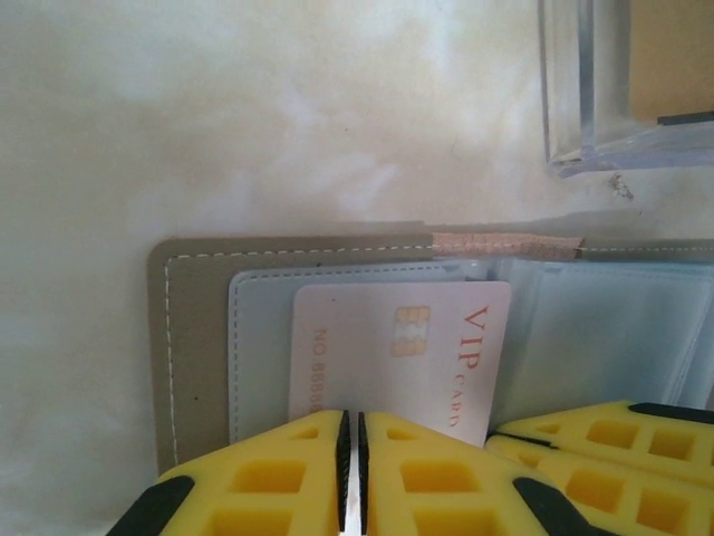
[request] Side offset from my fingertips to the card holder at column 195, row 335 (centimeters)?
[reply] left by 3.0cm
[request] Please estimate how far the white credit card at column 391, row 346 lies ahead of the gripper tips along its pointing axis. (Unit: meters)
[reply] 0.013m
